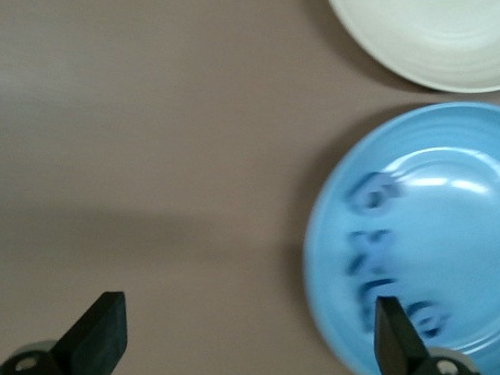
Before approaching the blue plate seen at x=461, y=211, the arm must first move 5.4 inches right and 0.5 inches up.
